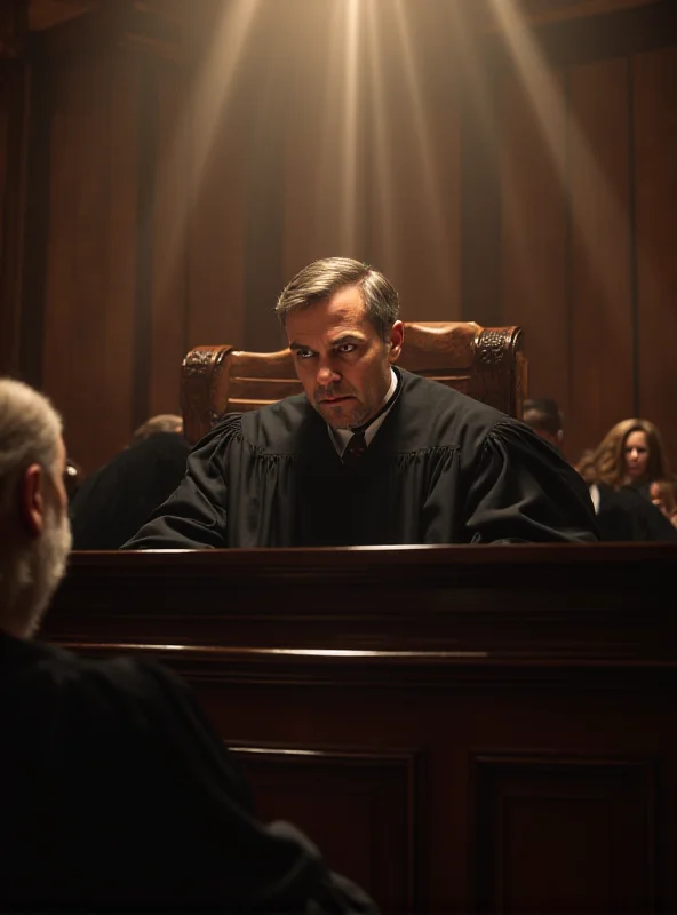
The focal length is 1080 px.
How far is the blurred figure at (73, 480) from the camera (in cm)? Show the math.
Endpoints: (67, 458), (74, 497)
Actual span ≈ 18.8 cm
Span in the image = √((74 − 67)² + (497 − 458)²) = 40 px
Distance from the camera = focal length × actual span / span in the image = 1080 × 18.8 / 40 = 507.6 cm
